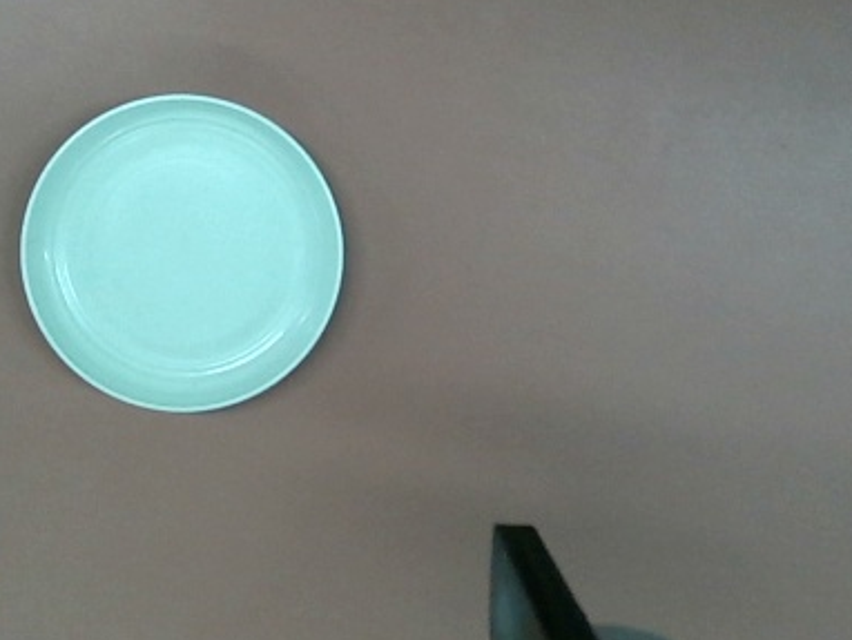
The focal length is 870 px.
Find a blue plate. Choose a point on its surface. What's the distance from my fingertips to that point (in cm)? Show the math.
Where the fingertips would meet: pixel (245, 542), depth ≈ 16.4 cm
Blue plate: pixel (179, 246), depth ≈ 55.4 cm
Forward = object depth − fingertip depth = 55.4 − 16.4 = 39.0 cm
Right of the fingertips ≈ -6.8 cm
Down from the fingertips ≈ -4.8 cm
Distance = √(forward² + right² + down²) = √(39.0² + (-6.8)² + (-4.8)²) = 39.9 cm
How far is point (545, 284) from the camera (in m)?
0.573
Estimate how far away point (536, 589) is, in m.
0.124
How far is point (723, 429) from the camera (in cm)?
58.7
